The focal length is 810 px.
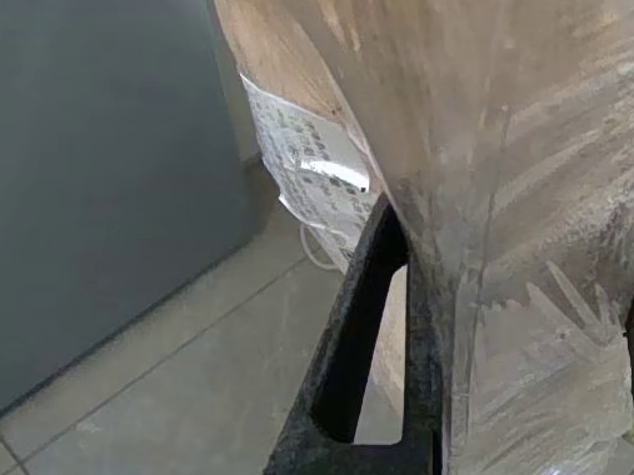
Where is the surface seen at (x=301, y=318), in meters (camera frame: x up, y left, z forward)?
(-0.117, 0.018, 1.234)

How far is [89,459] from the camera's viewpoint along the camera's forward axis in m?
1.136

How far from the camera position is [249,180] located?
1330 mm

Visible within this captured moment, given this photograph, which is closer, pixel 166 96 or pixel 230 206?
pixel 166 96

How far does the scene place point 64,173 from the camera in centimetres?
100.6

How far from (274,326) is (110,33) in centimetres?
48.7

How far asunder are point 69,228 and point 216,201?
0.217 m

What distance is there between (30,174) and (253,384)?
40.9cm

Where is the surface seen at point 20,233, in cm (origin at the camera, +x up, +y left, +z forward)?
(0.7, 33.6, 101.6)

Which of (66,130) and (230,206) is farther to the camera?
(230,206)

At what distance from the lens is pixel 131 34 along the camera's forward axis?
953 mm

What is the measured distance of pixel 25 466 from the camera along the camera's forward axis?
3.745 ft

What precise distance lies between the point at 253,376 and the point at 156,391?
0.430 feet

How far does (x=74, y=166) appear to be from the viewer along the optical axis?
1.007 meters

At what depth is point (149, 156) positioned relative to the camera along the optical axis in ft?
3.522

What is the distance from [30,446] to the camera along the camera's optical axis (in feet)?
3.791

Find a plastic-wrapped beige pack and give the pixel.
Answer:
[484,23]
